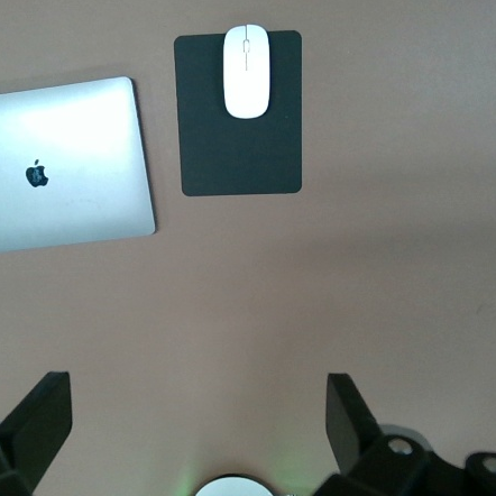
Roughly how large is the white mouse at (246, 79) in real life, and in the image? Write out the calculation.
Real size ≈ 11.3 cm
Edges: (246, 25), (246, 118)
Size in the image = 118 - 25 = 93 px
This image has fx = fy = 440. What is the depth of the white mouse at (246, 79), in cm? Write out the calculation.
Depth = focal length · real size / size in the image = 440 · 11.3 / 93 = 53.5 cm
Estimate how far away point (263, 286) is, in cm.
63.2
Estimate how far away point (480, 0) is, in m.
0.541
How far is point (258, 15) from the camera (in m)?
0.552
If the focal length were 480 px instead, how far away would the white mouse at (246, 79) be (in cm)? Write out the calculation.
Depth = focal length · real size / size in the image = 480 · 11.3 / 93 = 58.3 cm
